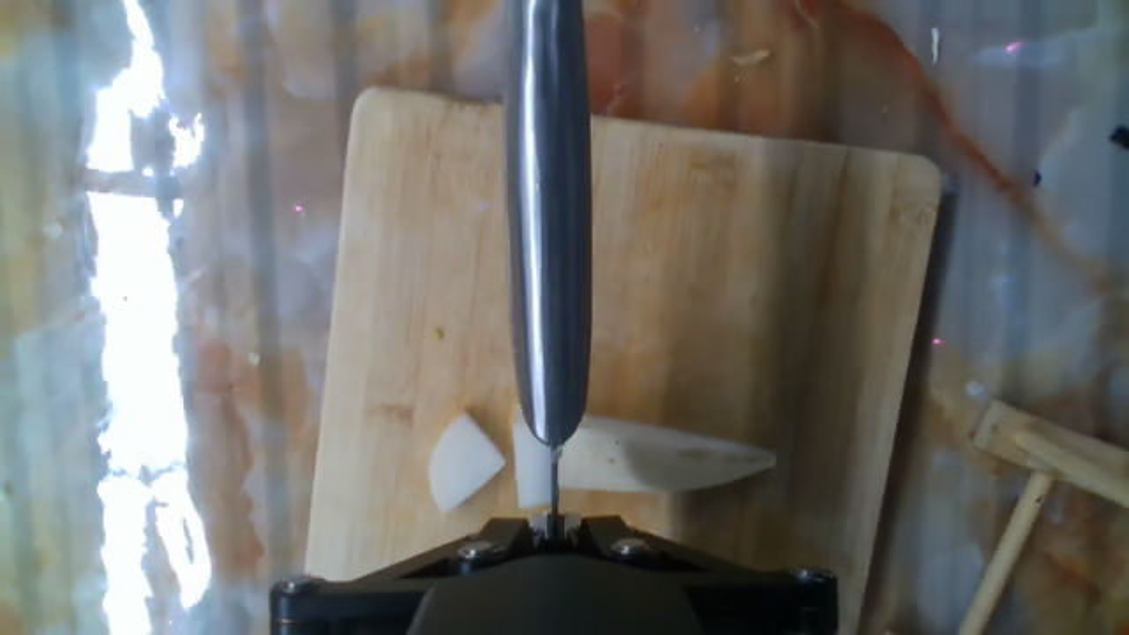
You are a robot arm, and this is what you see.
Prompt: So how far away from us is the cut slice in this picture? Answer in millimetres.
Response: It's roughly 328 mm from the lens.

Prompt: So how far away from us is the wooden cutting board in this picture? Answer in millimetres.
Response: It's roughly 319 mm from the lens.

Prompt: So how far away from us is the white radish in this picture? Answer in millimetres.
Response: It's roughly 314 mm from the lens.

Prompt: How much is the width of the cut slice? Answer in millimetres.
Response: roughly 31 mm

